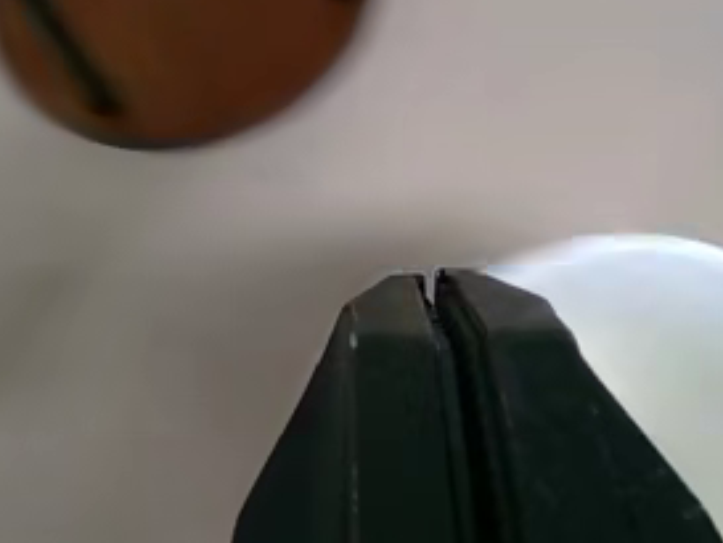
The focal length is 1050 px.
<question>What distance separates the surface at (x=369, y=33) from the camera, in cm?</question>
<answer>~26 centimeters</answer>
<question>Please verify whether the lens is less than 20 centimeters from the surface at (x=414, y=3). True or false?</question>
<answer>false</answer>
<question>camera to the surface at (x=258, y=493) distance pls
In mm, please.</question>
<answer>~72 millimeters</answer>
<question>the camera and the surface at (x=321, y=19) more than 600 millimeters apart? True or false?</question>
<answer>false</answer>
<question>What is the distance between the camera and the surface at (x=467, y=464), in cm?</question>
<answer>~7 centimeters</answer>
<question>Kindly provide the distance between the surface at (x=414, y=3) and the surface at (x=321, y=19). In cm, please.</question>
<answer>~3 centimeters</answer>
